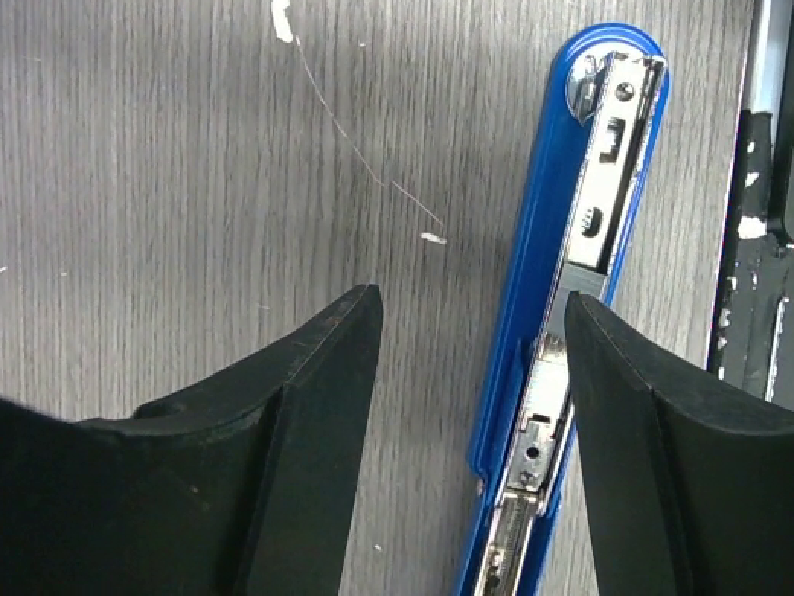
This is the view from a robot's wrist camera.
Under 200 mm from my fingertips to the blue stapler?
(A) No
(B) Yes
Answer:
(B) Yes
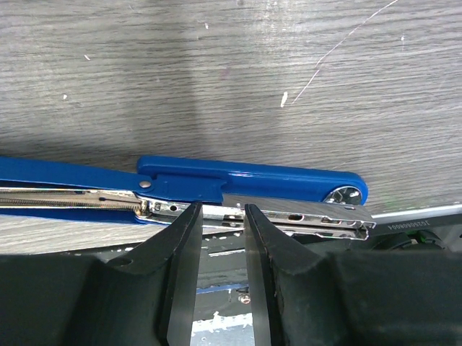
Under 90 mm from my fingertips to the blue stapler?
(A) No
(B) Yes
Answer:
(B) Yes
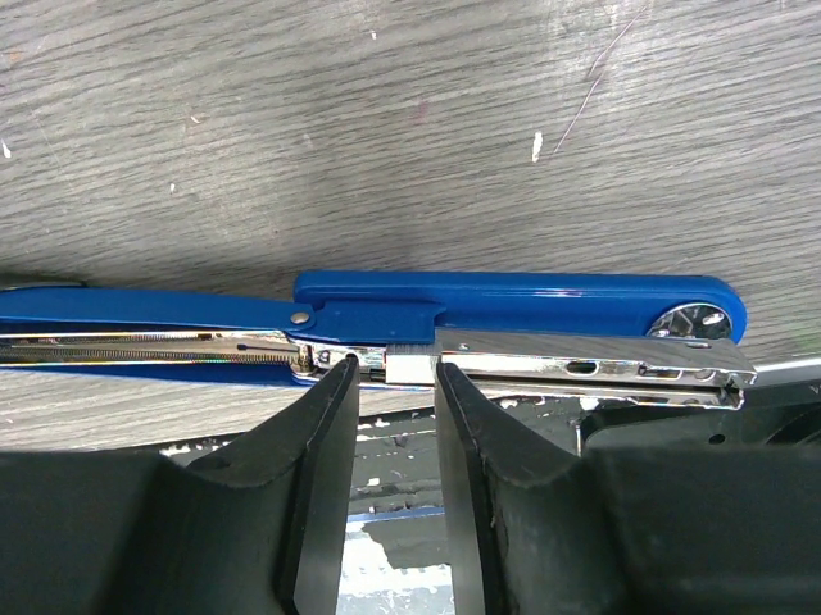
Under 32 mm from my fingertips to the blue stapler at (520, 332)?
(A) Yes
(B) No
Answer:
(B) No
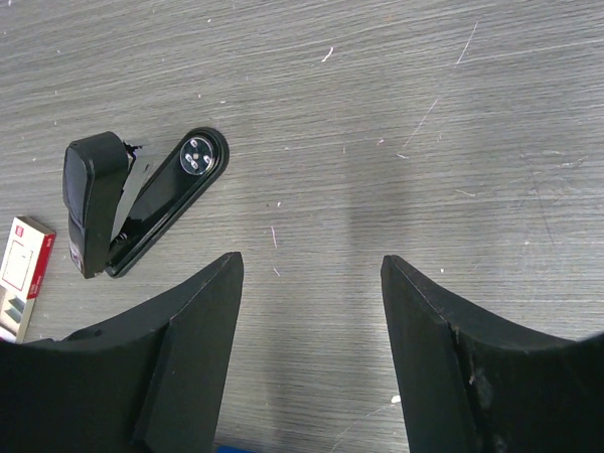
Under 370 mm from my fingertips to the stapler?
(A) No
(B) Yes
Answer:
(B) Yes
